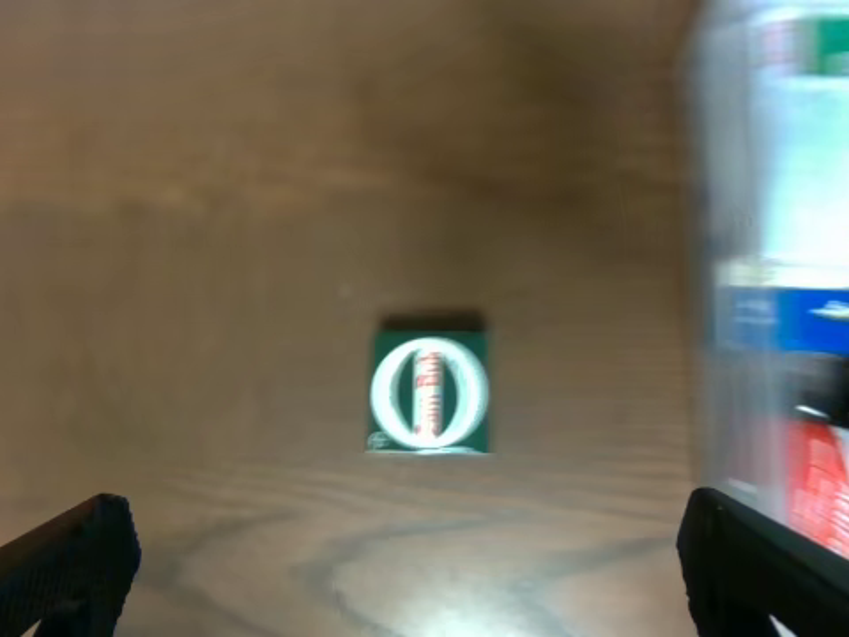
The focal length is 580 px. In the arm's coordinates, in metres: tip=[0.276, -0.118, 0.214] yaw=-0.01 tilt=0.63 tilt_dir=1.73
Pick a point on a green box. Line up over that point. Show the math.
Green box: at (430, 391)
Spot straight below the gripper: (436, 450)
Offset right in the image ≈ -0.002 m
Offset up in the image ≈ 0.029 m
Image right, in the arm's axes = (cos(yaw), sin(yaw)) = (cos(-0.01), sin(-0.01)) = (1.000, -0.010)
Image up, in the arm's axes = (-sin(yaw), cos(yaw)) = (0.010, 1.000)
Move = offset right × image right + offset up × image up = -0.002 × (1.000, -0.010) + 0.029 × (0.010, 1.000) = (-0.002, 0.029) m
Goal = tip + move = (0.276, -0.118) + (-0.002, 0.029) = (0.274, -0.089) m
Distance to move = √((-0.002)² + 0.029²) = 0.029 m
Lined up before moving (within 0.02 m)? 0.029 ≥ 0.02, so no
